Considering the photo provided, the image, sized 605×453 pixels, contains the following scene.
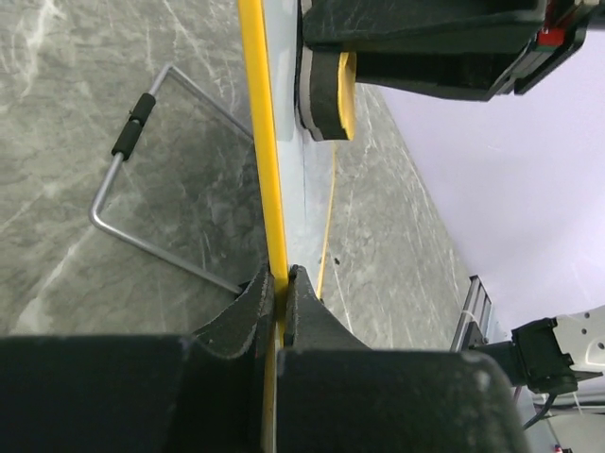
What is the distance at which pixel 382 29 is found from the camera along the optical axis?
132mm

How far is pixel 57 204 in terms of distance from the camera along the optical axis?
0.615 ft

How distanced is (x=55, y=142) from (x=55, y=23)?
0.283 ft

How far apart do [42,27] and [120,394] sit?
0.880 feet

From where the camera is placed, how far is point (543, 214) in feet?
2.325

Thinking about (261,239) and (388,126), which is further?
(388,126)

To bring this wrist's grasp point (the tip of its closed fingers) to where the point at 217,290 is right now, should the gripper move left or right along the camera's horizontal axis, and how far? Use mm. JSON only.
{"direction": "left", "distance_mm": 50}

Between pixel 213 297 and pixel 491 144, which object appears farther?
pixel 491 144

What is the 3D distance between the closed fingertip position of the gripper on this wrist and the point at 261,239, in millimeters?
153

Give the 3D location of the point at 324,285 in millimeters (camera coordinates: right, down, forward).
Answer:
(22, 53, 345)

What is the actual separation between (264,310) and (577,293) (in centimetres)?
83.4

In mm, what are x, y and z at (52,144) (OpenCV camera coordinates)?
(-133, -45, 196)

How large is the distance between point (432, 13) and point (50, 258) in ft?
0.641

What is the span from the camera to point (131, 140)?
234 mm

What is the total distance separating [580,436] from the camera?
78.8 cm

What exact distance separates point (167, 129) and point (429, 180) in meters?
0.630

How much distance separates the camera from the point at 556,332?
464 mm

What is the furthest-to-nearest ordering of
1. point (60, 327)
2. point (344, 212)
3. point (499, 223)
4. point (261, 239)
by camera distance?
point (499, 223), point (344, 212), point (261, 239), point (60, 327)

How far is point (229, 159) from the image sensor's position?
30.6 cm

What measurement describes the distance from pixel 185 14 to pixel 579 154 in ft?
2.254

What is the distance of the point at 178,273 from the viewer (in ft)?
0.748

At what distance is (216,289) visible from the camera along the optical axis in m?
0.246

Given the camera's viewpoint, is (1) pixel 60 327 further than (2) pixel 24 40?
No

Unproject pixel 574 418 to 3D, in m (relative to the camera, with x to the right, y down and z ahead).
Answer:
(0.587, 0.408, 0.787)

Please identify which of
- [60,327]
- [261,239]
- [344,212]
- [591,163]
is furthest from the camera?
[591,163]

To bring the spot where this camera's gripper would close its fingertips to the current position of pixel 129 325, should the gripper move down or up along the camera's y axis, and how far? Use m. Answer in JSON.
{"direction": "down", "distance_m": 0.033}

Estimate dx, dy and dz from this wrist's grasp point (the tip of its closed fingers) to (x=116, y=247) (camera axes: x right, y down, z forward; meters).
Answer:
(-0.096, -0.007, 0.054)
